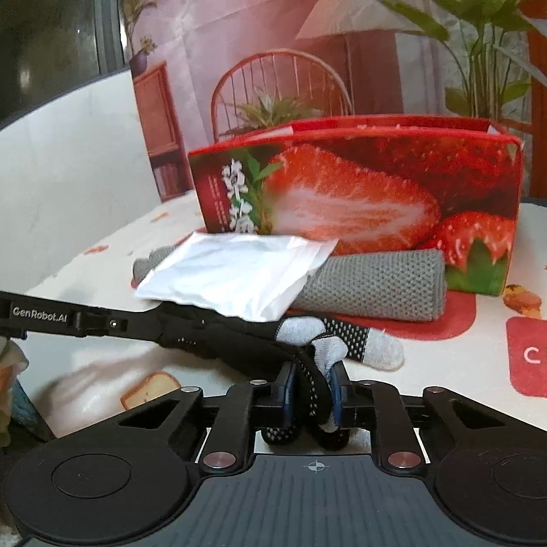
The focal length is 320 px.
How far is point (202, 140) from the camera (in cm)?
83.3
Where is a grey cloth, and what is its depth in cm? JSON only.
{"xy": [403, 285], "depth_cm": 21.5}
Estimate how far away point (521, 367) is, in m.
0.172
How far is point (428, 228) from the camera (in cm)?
23.2
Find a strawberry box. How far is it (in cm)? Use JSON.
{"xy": [370, 183], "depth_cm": 23.3}
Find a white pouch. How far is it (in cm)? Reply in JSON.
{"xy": [246, 276], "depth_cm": 25.0}
